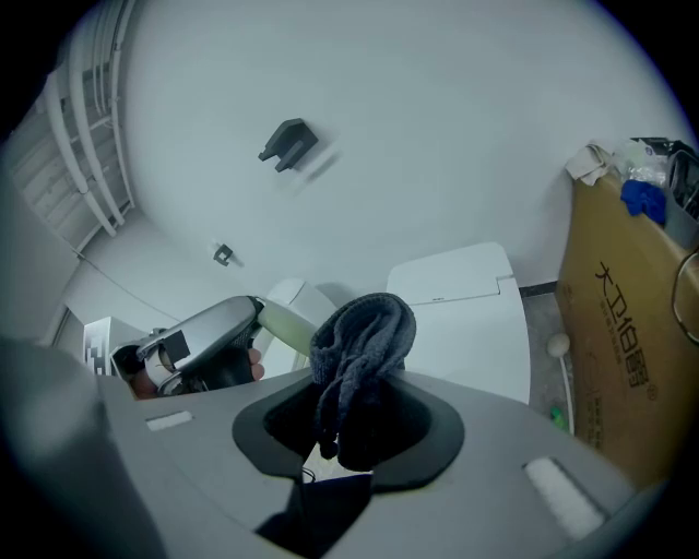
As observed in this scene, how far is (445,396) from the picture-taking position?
58mm

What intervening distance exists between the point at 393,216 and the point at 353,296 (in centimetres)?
68.3

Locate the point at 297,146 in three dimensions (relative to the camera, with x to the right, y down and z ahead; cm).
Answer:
(-16.2, -42.1, 40.5)

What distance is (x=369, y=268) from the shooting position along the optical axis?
34.62 inches

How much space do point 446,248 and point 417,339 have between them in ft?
1.388

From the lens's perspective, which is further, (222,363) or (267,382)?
(222,363)

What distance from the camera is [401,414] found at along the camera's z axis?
70 millimetres

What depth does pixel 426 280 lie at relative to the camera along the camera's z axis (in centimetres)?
51.8

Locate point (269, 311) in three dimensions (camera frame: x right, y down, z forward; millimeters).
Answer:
(-67, 23, 127)

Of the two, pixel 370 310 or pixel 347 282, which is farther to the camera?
pixel 347 282

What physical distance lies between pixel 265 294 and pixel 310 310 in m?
1.088

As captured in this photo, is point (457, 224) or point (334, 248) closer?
point (457, 224)

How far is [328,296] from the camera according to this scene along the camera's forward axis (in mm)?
1283

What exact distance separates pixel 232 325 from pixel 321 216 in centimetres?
68.6

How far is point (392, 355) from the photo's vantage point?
0.087m

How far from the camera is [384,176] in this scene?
48.5 cm

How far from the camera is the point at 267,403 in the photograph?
0.055 metres

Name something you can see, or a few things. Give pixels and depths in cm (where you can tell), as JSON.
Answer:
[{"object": "bunched dark blue-grey cloth", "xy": [367, 344]}, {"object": "toilet brush", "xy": [286, 324], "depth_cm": 12.9}]
